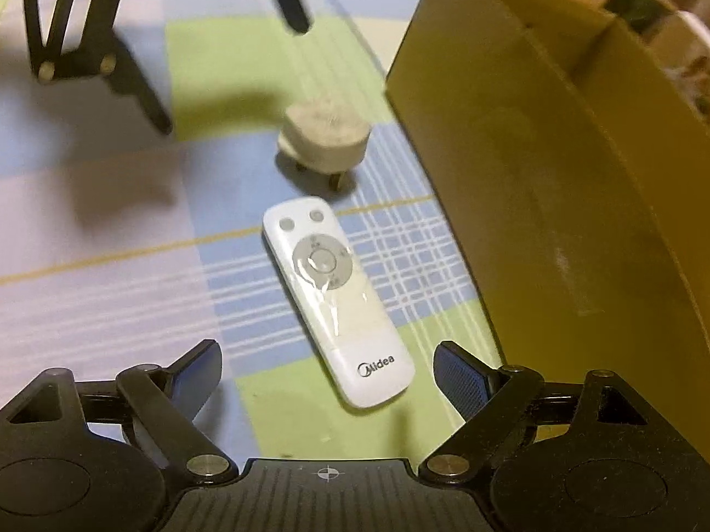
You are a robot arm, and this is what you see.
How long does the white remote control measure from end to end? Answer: 11.1 centimeters
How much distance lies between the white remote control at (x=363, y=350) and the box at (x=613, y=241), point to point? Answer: 11.9 centimeters
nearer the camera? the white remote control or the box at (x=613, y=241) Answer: the box
